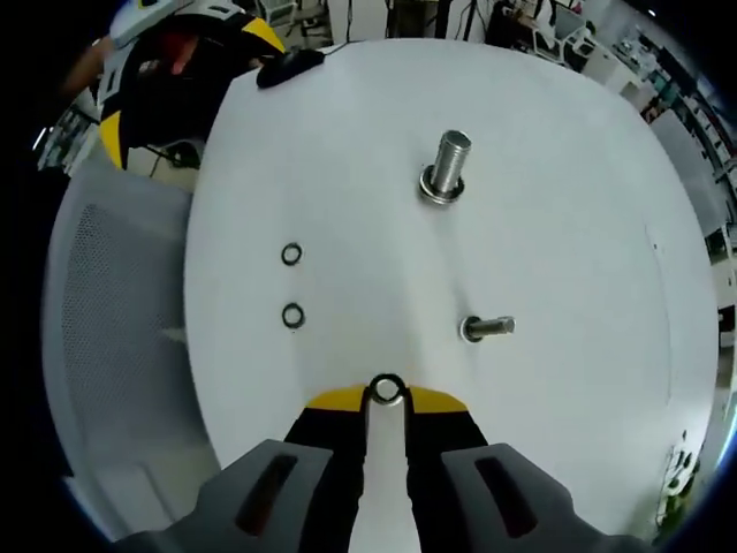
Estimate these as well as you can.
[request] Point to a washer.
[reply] (387, 388)
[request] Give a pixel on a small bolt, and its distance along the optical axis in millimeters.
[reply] (488, 328), 127 mm
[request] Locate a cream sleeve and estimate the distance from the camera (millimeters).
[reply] I can't spot any cream sleeve.
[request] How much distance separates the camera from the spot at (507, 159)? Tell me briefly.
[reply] The camera is 198 mm from the spot at (507, 159).
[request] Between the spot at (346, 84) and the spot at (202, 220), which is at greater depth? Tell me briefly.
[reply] The spot at (346, 84) is further.
